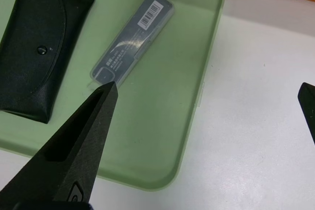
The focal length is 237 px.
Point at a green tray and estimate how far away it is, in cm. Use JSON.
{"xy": [155, 114], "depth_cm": 28.8}
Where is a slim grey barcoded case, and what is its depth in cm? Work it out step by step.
Location: (133, 37)
Endpoints: (120, 32), (145, 51)
Apparent span = √((145 - 120)² + (51 - 32)²) = 31 px
Physical span ≈ 3.6 cm
Distance = focal length · physical span / apparent span = 237 · 3.6 / 31 = 27.5 cm
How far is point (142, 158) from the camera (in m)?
0.288
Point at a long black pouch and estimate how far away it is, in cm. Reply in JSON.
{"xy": [31, 45], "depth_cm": 25.7}
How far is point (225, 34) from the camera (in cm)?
28.7
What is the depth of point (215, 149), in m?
0.286
